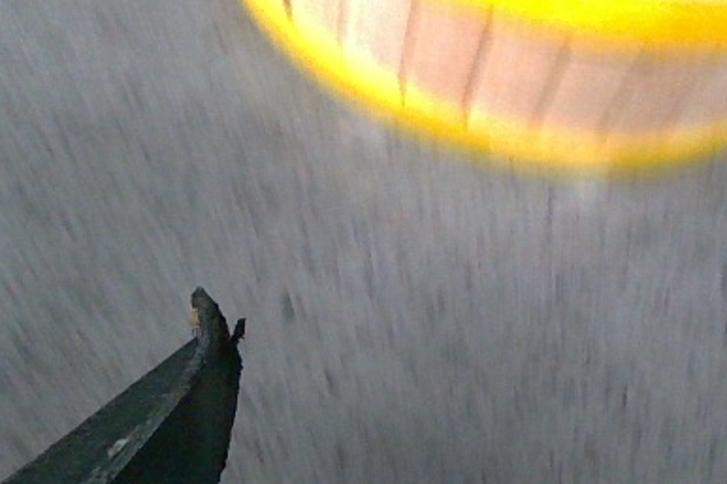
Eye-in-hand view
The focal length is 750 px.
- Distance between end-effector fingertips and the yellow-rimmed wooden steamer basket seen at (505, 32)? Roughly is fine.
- 8cm.
